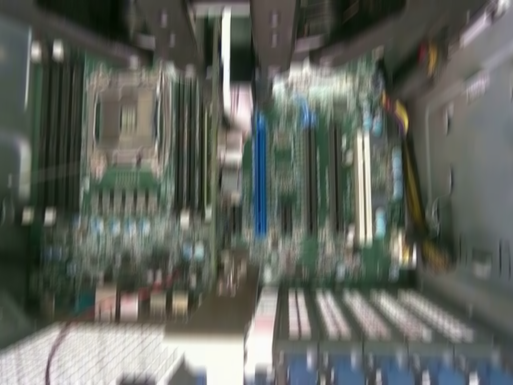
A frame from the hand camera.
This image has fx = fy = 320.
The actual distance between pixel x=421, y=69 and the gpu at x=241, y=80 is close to 13cm.
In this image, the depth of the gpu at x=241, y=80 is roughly 12cm.
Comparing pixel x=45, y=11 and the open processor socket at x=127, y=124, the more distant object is the open processor socket at x=127, y=124.
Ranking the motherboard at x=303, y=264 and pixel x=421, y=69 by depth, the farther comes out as the motherboard at x=303, y=264.
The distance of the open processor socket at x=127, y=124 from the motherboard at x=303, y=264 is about 19cm.
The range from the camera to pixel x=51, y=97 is 28cm.
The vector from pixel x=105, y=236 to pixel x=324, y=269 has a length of 19cm.
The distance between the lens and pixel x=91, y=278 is 27cm.
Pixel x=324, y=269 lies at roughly 25cm from the camera.
